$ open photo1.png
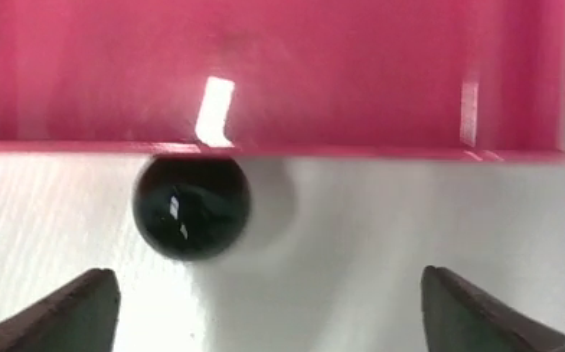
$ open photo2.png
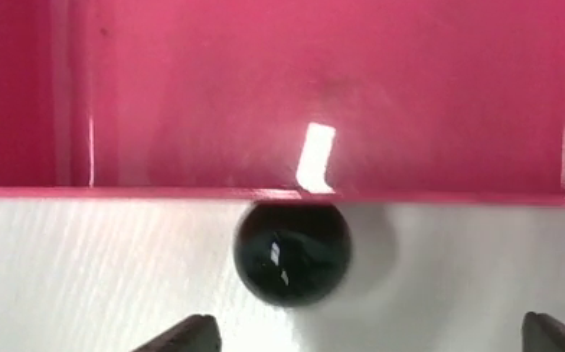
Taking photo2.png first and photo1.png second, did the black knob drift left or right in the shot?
left
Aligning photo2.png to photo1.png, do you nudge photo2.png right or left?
left
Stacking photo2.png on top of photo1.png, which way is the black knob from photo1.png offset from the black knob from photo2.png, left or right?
left
